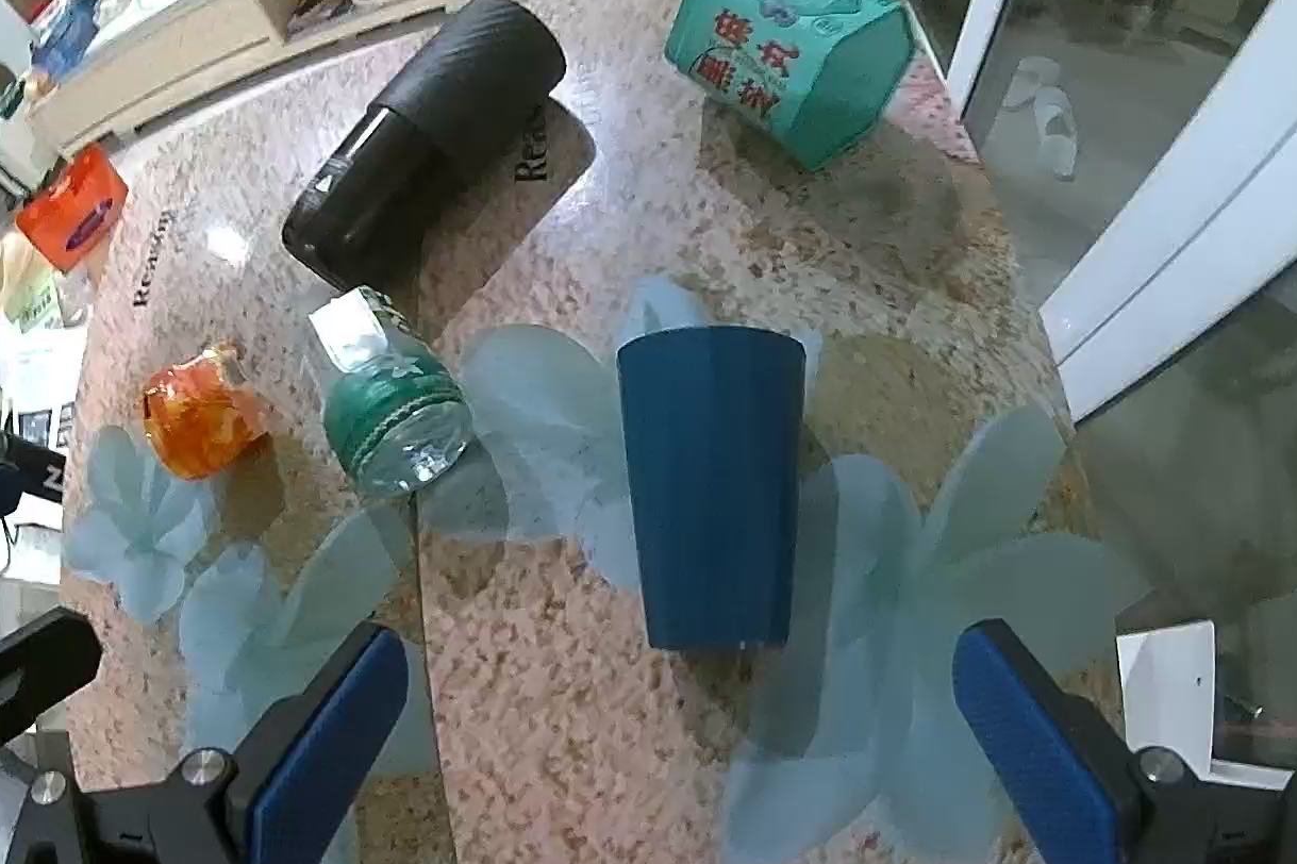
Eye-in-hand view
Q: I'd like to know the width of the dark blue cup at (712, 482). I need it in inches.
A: 2.3in
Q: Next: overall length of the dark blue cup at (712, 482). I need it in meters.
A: 0.108m
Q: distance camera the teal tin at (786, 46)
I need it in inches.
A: 9.3in
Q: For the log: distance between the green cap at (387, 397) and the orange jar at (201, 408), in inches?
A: 4.5in
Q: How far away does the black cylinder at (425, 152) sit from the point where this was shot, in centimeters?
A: 26.6cm
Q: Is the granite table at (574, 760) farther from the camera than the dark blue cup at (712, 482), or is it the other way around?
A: the granite table
